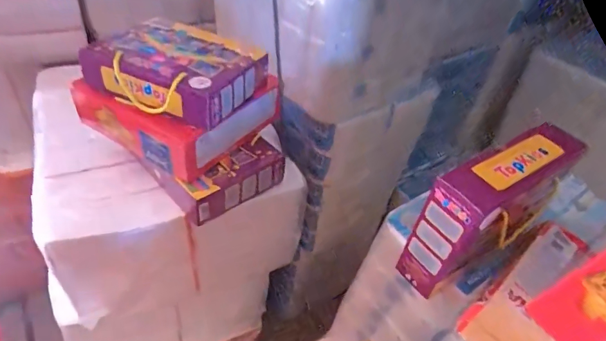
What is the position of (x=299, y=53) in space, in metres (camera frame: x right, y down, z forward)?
(-0.007, -0.244, 0.823)

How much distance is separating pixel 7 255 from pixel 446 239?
53.58 inches

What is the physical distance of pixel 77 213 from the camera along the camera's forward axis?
0.67m

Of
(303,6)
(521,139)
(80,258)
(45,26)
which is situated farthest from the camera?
(45,26)

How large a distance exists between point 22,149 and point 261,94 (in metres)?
0.74

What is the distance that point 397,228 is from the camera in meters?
0.67

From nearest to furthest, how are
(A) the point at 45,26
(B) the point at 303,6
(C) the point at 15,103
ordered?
(B) the point at 303,6 < (A) the point at 45,26 < (C) the point at 15,103

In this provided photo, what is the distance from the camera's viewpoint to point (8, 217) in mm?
1173

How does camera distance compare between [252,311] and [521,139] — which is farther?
[252,311]

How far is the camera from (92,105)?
0.69 metres

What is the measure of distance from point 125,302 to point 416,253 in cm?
52.9

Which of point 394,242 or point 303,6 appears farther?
point 303,6

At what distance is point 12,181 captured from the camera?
108.2 cm

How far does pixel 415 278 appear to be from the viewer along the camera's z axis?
22.29 inches

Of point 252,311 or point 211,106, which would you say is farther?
point 252,311

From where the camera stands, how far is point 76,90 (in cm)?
68.8

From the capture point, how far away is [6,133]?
39.86 inches

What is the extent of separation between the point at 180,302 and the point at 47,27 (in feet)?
2.06

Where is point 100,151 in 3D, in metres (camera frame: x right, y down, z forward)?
(-0.398, -0.037, 0.779)

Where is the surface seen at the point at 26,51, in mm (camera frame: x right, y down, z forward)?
(-593, -255, 851)

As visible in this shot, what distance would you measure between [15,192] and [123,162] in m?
0.57

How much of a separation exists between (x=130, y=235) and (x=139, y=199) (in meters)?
0.07

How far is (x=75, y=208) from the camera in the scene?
2.211 ft
